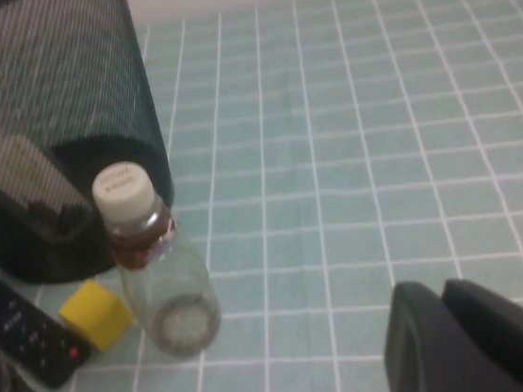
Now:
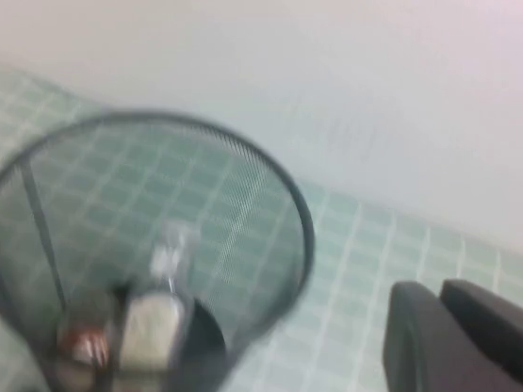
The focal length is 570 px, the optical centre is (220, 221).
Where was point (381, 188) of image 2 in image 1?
out of view
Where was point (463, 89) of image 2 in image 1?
out of view
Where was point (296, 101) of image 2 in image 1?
out of view
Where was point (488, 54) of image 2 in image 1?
out of view
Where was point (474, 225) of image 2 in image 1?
out of view
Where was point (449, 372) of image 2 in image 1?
on the gripper
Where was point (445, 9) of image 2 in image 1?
out of view
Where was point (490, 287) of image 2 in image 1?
out of view
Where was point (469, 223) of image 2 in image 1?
out of view
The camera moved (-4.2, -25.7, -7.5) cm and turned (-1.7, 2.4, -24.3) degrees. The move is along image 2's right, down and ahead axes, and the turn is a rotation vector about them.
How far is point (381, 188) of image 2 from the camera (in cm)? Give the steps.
Same point in image 1: out of view, so can't triangulate
Depth ≈ 75.4 cm
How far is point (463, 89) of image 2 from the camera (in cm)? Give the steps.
Same point in image 1: out of view, so can't triangulate
Depth ≈ 61.1 cm
